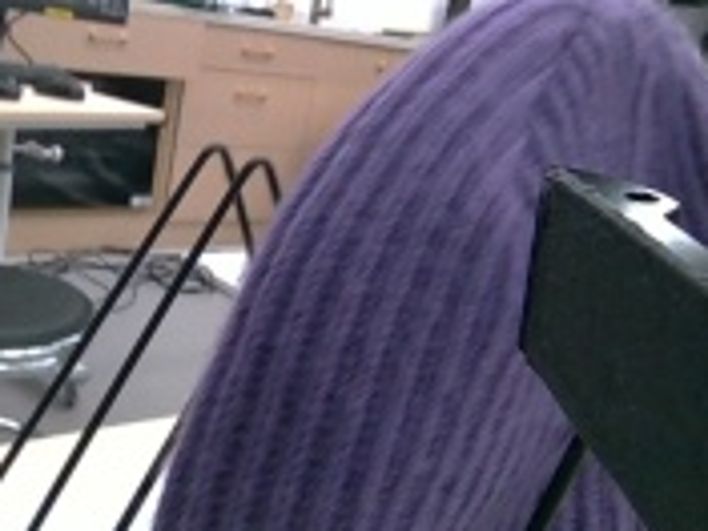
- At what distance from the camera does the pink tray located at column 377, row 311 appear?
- not in view
- How far is point column 203, row 259 from where the picture was taken?
- ~293.9 centimeters
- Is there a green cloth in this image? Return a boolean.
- false
- Give the pixel coordinates of the hat.
- column 416, row 368
